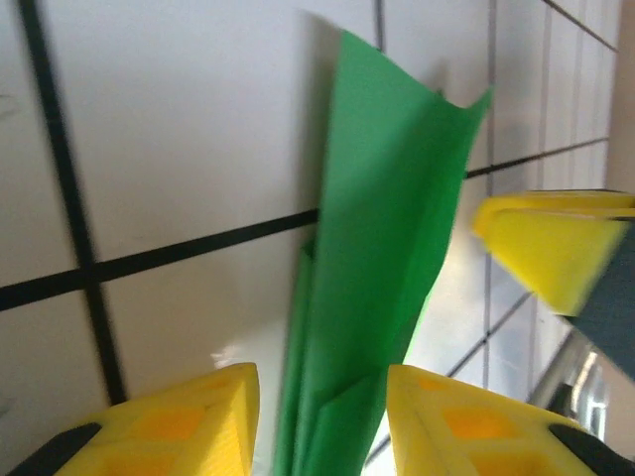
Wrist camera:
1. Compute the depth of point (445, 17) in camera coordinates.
6.3 inches
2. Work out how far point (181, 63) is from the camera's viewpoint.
3.2 inches
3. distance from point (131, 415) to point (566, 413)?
19.2 inches
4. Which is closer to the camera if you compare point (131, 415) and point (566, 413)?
Point (131, 415)
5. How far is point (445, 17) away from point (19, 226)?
6.6 inches
